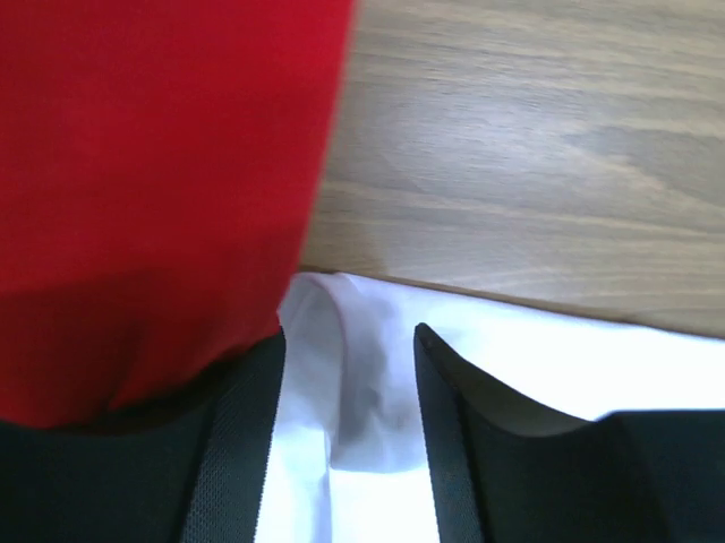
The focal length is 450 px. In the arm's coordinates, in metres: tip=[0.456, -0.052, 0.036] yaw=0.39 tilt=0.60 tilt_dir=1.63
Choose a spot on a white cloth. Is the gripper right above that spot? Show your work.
White cloth: pixel (348, 480)
Going straight down, the gripper lands at: (338, 313)
Error right in the picture ≈ 0.003 m
Error up in the picture ≈ -0.078 m
Picture right, in the arm's axes = (cos(yaw), sin(yaw)) = (cos(0.39), sin(0.39)) = (0.925, 0.380)
Picture up, in the arm's axes = (-sin(yaw), cos(yaw)) = (-0.380, 0.925)
Move = error right × picture right + error up × picture up = 0.003 × (0.925, 0.380) + (-0.078) × (-0.380, 0.925) = (0.032, -0.071) m
New position = tip + move = (0.456, -0.052) + (0.032, -0.071) = (0.488, -0.123) m
Distance to move = √(0.032² + (-0.071)²) = 0.078 m
Lined up (within 0.02 m)? 0.078 ≥ 0.02, so no
